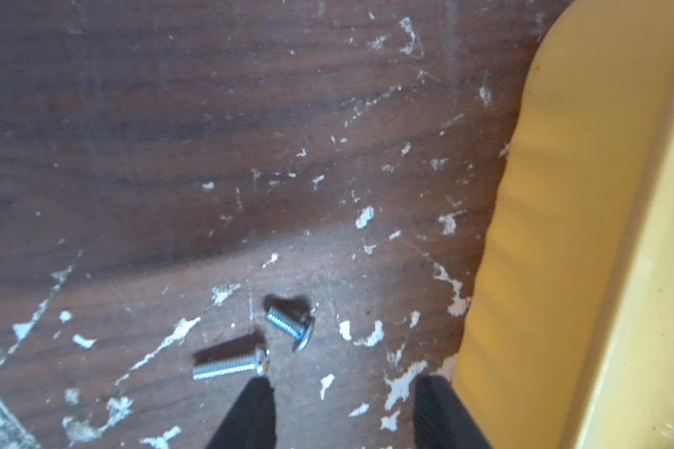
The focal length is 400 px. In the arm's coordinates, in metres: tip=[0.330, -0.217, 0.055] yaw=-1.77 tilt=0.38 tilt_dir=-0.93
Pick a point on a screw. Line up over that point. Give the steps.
Screw: at (254, 362)
Spot straight below the gripper: (308, 307)
Error right in the image ≈ -0.018 m
Error up in the image ≈ -0.016 m
Image right, in the arm's axes = (cos(yaw), sin(yaw)) = (cos(-1.77), sin(-1.77)) = (-0.198, -0.980)
Image up, in the arm's axes = (-sin(yaw), cos(yaw)) = (0.980, -0.198)
Move = error right × image right + error up × image up = -0.018 × (-0.198, -0.980) + (-0.016) × (0.980, -0.198) = (-0.012, 0.021) m
New position = tip + move = (0.330, -0.217) + (-0.012, 0.021) = (0.318, -0.196) m
Length of the move = √((-0.012)² + 0.021²) = 0.024 m
Lined up before moving (within 0.02 m)? 0.024 ≥ 0.02, so no
